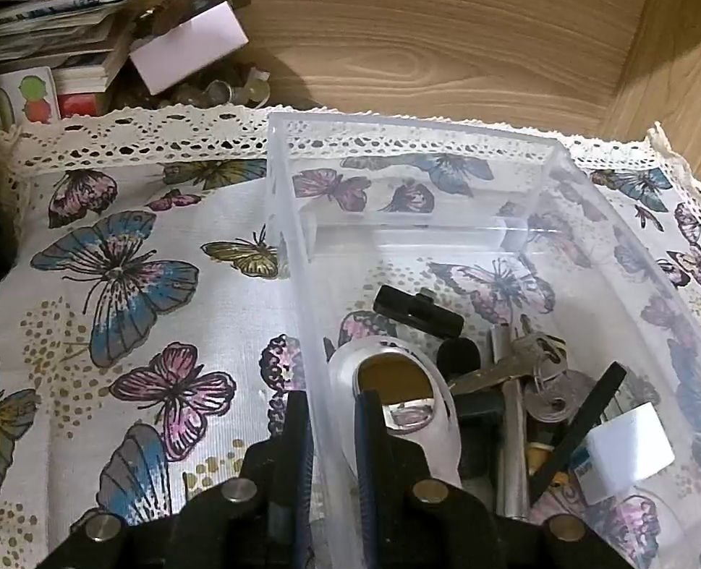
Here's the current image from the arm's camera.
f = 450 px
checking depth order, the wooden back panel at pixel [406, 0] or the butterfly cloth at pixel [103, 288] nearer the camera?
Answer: butterfly cloth
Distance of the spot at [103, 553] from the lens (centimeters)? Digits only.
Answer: 5.5
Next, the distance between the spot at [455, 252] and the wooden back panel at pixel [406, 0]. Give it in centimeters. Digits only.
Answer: 23.4
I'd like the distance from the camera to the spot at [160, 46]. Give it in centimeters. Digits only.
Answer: 23.3
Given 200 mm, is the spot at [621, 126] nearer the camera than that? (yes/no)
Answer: No.
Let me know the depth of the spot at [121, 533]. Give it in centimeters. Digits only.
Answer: 6.1
